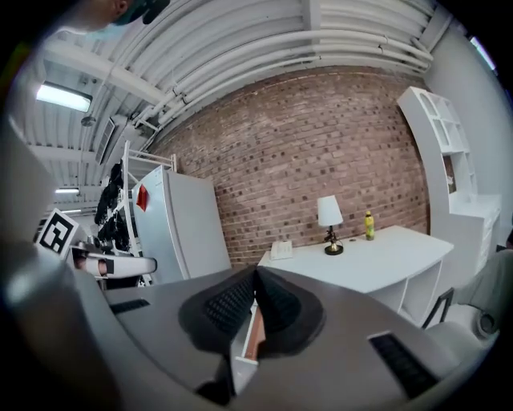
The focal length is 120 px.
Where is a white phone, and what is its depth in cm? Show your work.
Position in the image: (282, 249)
Opposite edges: (271, 250), (292, 250)
Apparent size = 292 − 271 = 21 px
Physical size ≈ 16.0 cm
Depth = focal length × physical size / apparent size = 120 × 16.0 / 21 = 91.4 cm
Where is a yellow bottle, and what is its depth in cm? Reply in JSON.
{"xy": [369, 220], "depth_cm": 66.1}
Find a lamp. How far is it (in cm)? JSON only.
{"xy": [329, 210], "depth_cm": 67.2}
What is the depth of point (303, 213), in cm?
96.0
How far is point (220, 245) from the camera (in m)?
1.018
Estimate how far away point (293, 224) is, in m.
0.985
